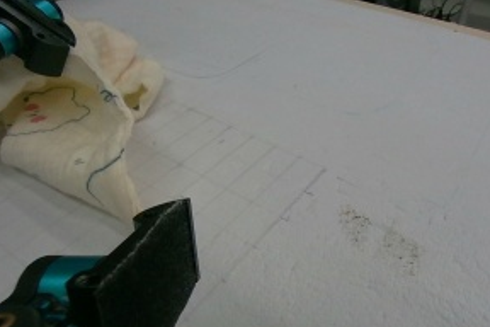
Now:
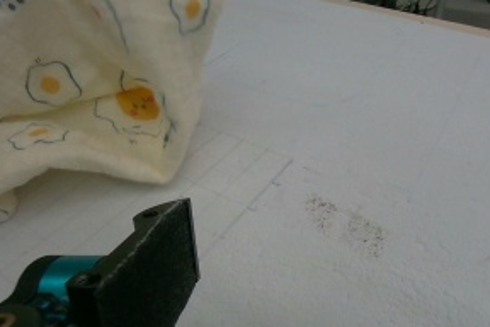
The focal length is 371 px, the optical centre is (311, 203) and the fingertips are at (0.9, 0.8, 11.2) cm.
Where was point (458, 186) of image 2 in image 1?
out of view
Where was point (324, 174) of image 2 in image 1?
[357, 185]
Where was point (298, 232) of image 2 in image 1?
[332, 245]
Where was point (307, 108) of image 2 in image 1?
[340, 115]
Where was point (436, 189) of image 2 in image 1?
[473, 207]
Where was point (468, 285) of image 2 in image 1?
out of view
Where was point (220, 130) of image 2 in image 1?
[252, 135]
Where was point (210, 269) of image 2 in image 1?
[242, 280]
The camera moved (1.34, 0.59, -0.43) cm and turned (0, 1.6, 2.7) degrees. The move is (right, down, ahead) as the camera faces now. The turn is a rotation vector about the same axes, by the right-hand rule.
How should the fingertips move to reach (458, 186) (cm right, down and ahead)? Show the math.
In image 1: out of view, so can't triangulate
Estimated depth ≈ 22.4 cm
Right of the camera = (x - centre x) · depth / focal length = (458 - 311) · 22.4 / 371 = 8.9 cm
Down from the camera = (y - centre y) · depth / focal length = (186 - 203) · 22.4 / 371 = -1.0 cm
From the fingertips = (right, down, depth) - fingertips = (8.9, -1.0, 22.4) - (0.9, 0.8, 11.2) = (8.0, -1.8, 11.2) cm
Is that point where the fingertips would close? no
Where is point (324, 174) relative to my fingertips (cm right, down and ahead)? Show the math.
In image 1: (357, 185)
Lens distortion: small
Without the rotation = (357, 185) rotated by (0, -1.6, -2.7) degrees = (346, 183)
Parallax in x = 346 - 324 = 22 px
Pixels from centre = 346 - 311 = 35 px
Depth = (focal length · move right - pixels from centre · move ahead) / parallax = (371 · 1.34 - 35 · (-0.43)) / 22 = (497.14 - (-15.05)) / 22 = 512.19 / 22 = 23.3 cm
Right of the camera = (x - centre x) · depth / focal length = (324 - 311) · 23.3 / 371 = 0.8 cm
Down from the camera = (y - centre y) · depth / focal length = (174 - 203) · 23.3 / 371 = -1.8 cm
From the fingertips = (right, down, depth) - fingertips = (0.8, -1.8, 23.3) - (0.9, 0.8, 11.2) = (-0.1, -2.6, 12.1) cm
Is that point where the fingertips would close? no
